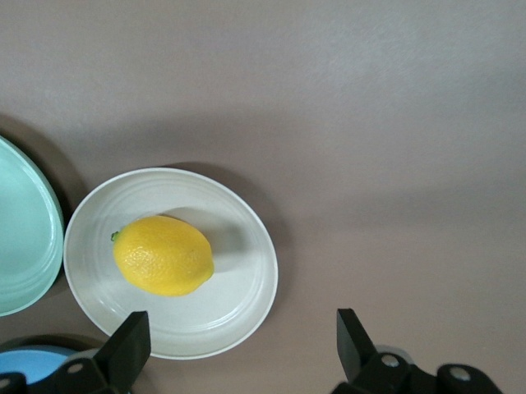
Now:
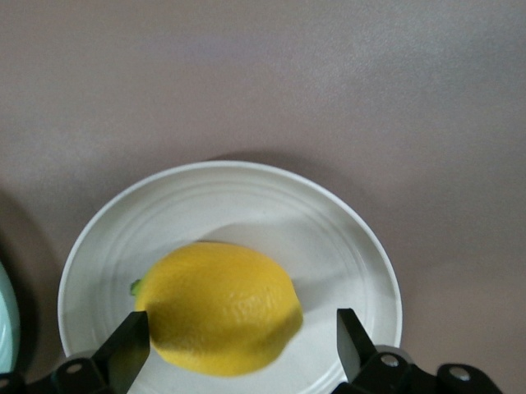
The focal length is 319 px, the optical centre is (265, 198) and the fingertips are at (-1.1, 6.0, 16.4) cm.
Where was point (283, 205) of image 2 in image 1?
[219, 202]
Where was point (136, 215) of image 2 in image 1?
[123, 190]
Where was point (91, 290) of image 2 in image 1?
[86, 232]
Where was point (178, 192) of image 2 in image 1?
[152, 180]
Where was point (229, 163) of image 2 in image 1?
[184, 172]
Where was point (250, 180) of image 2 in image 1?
[199, 183]
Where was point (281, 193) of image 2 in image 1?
[219, 194]
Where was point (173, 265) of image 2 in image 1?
[139, 227]
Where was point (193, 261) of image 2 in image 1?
[152, 228]
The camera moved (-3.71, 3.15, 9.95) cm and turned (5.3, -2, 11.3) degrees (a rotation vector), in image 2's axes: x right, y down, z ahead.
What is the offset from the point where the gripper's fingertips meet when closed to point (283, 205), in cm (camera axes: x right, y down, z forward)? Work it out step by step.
In image 1: (219, 202)
Lens distortion: small
With the camera's turn undone = (219, 202) rotated by (-5.3, 2, -11.3) degrees = (235, 239)
Disparity in x = 235 − 283 = -48 px
Pixels from centre = 235 − 265 = -30 px
Depth = (focal length × move right − pixels from centre × move ahead) ÷ disparity = (319 × (-3.71) − (-30) × 9.95) ÷ (-48) = (-1183.49 − (-298.5)) ÷ (-48) = -884.99 ÷ (-48) = 18.4 cm
Right of the camera = (x − centre x) × depth ÷ focal length = (283 − 265) × 18.4 ÷ 319 = 1.0 cm
Down from the camera = (y − centre y) × depth ÷ focal length = (205 − 198) × 18.4 ÷ 319 = 0.4 cm
From the fingertips = (right, down, depth) − fingertips = (1.0, 0.4, 18.4) − (-1.1, 6.0, 16.4) = (2.1, -5.6, 2.0) cm
If I closed now, would that point be between the fingertips? no
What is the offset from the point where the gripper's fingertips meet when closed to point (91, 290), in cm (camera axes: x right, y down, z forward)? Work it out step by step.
In image 1: (86, 232)
Lens distortion: small
With the camera's turn undone = (86, 232) rotated by (-5.3, 2, -11.3) degrees = (110, 295)
Disparity in x = 110 − 91 = 19 px
Pixels from centre = 110 − 265 = -155 px
Depth = (focal length × move right − pixels from centre × move ahead) ÷ disparity = (319 × (-3.71) − (-155) × 9.95) ÷ 19 = (-1183.49 − (-1542.25)) ÷ 19 = 358.76 ÷ 19 = 18.9 cm
Right of the camera ≈ -10.4 cm
Down from the camera ≈ 5.6 cm
From the fingertips = (right, down, depth) − fingertips = (-10.4, 5.6, 18.9) − (-1.1, 6.0, 16.4) = (-9.3, -0.4, 2.5) cm
If I closed now, would that point be between the fingertips? no
